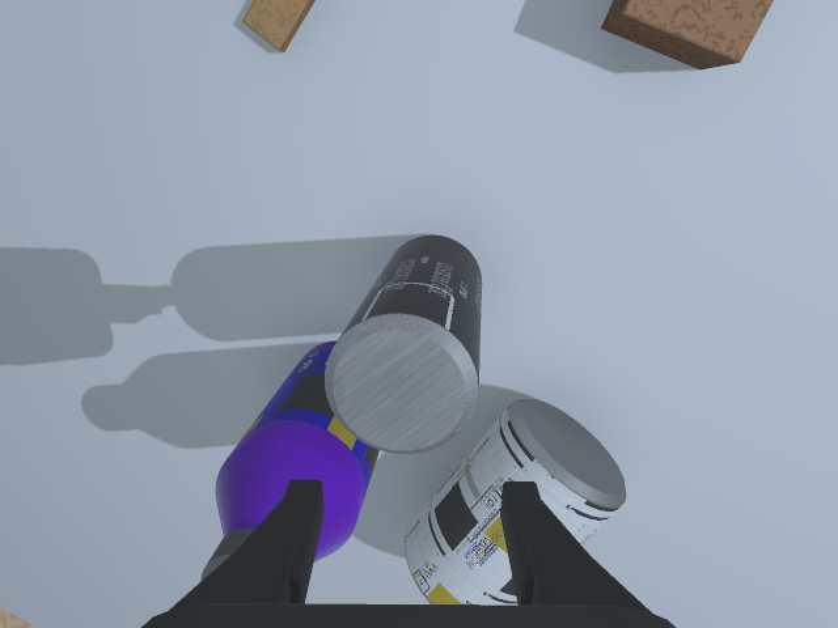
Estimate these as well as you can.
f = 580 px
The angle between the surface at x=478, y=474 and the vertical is 23°.
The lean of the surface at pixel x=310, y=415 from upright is 0°.
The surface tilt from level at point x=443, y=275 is 90°.
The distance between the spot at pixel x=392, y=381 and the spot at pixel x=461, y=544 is 14.3 cm.
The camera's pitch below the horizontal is 69°.
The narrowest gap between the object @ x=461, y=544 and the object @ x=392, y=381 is 4.6 cm.
